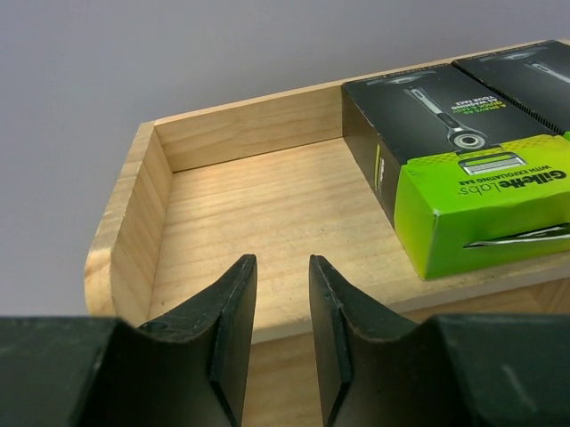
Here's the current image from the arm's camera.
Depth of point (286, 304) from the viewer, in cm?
21.0cm

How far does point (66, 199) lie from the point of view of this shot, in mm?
375mm

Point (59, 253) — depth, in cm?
41.9cm

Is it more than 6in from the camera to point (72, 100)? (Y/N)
Y

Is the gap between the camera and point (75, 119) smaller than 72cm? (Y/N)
Y

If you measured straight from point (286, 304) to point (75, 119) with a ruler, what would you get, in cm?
26.7cm

